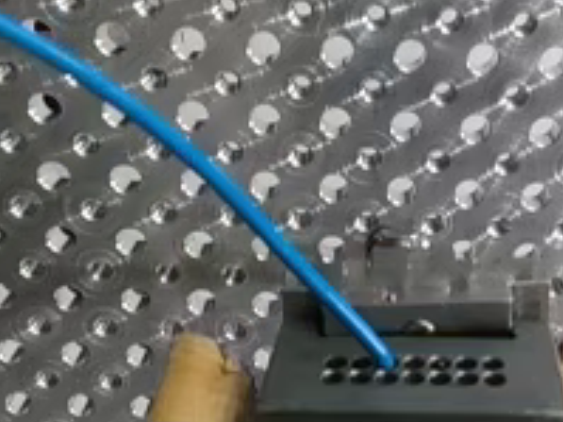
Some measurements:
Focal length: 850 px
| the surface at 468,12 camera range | 237 millimetres |
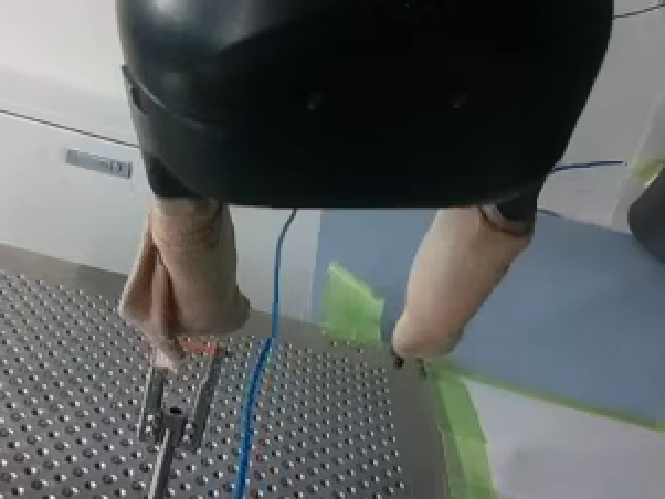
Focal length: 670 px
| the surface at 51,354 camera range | 555 millimetres |
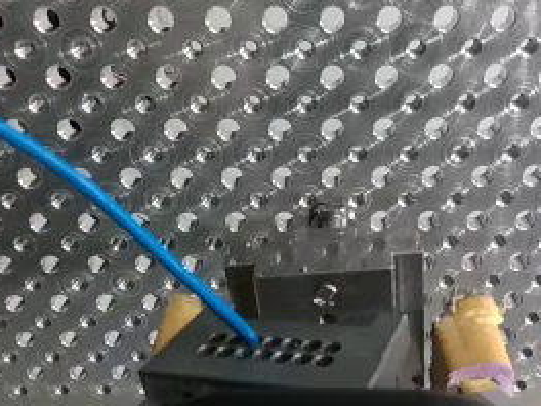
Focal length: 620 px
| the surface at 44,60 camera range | 245 millimetres |
